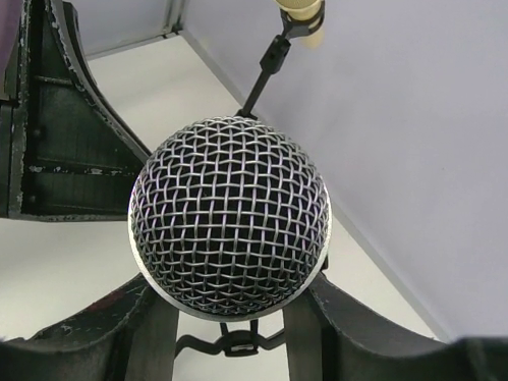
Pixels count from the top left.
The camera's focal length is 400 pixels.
### Are my fingertips within 3 cm of the mic near (230, 207)? Reply YES or NO.
NO

